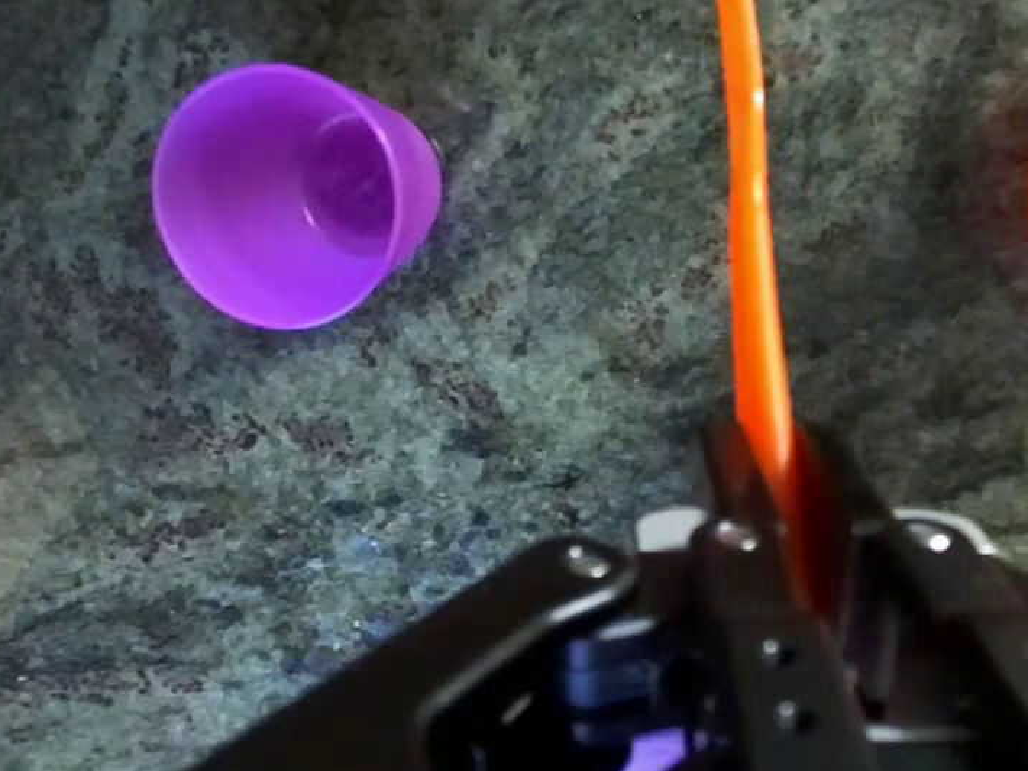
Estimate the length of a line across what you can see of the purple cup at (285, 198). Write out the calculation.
Physical span ~ 8.0 cm
Edge pixels: (162, 132), (404, 263)
Span in pixels = sqrt((404 - 162)**2 + (263 - 132)**2) = 275 px
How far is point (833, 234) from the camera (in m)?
0.37
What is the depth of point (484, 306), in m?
0.40
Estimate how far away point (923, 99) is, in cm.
35.9
